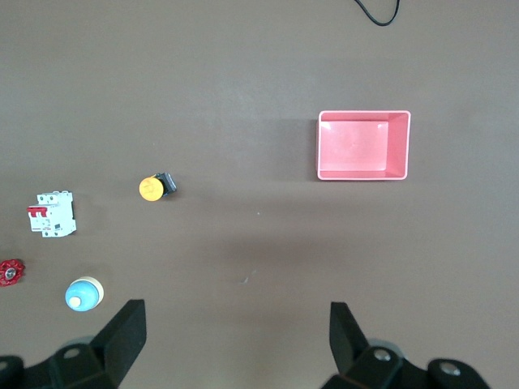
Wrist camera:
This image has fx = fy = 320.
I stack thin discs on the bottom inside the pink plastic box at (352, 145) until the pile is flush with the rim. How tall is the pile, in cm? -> 6
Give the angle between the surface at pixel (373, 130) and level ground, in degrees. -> 1
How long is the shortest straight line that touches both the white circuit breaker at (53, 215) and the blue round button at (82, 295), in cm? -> 9
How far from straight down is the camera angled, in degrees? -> 8
